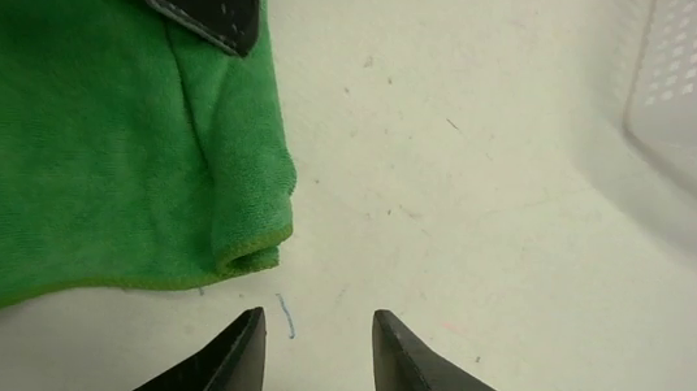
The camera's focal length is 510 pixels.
Q1. What is the depth value of the green towel seen at <82, 146>? No need to be exact. Spell it out.
A1. eighteen centimetres

Q2. What direction, left or right, puts the gripper in line with the green towel seen at <82, 146>?
A2. left

